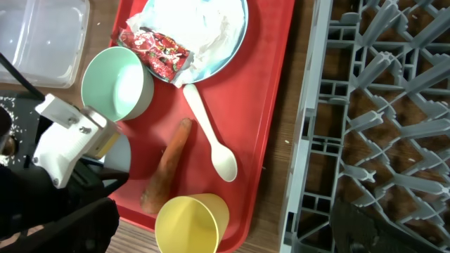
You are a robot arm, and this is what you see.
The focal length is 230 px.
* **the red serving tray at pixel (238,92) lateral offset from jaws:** right: 2.0 centimetres
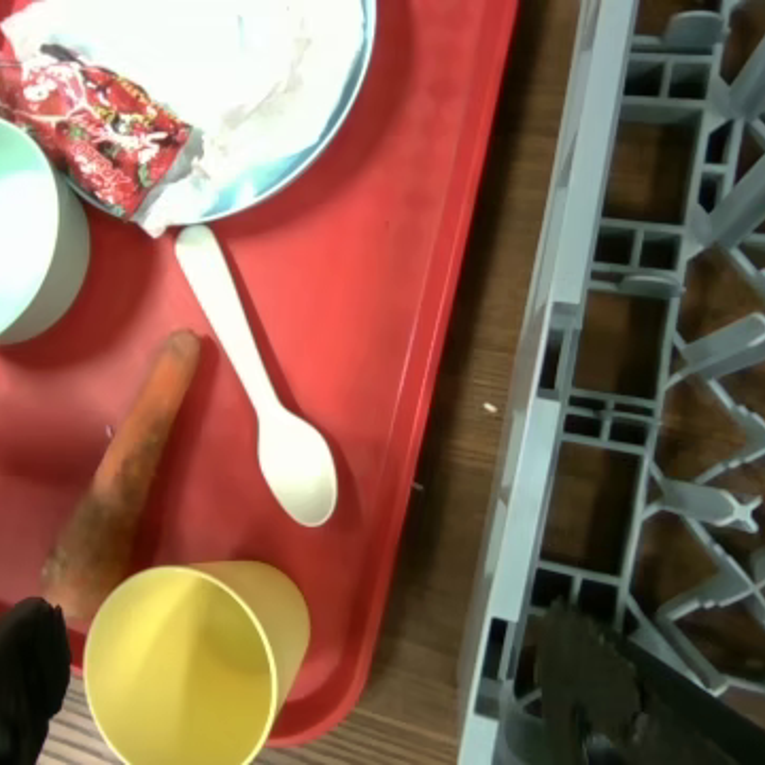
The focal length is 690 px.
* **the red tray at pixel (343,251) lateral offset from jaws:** right: 2.0 centimetres
